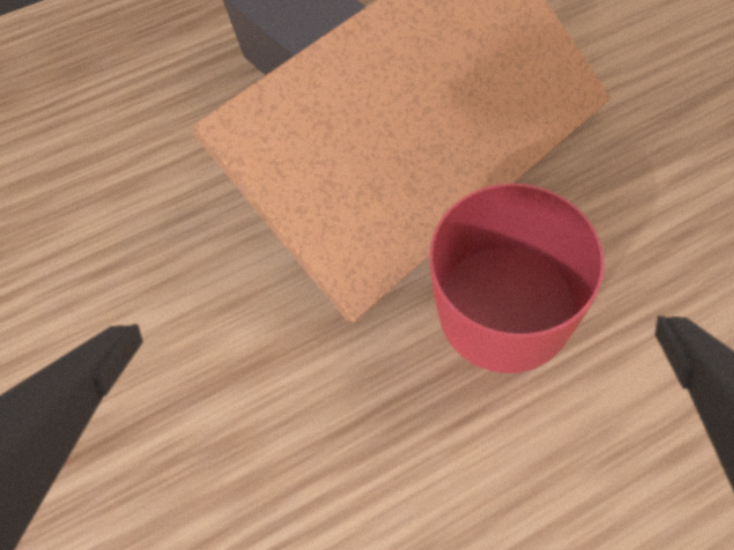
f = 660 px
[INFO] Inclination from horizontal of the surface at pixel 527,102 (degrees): 32
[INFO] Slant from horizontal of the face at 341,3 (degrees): 0
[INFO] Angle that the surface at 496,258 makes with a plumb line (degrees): 90
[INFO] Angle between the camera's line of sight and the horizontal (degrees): 63
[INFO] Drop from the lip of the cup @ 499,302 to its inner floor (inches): 2
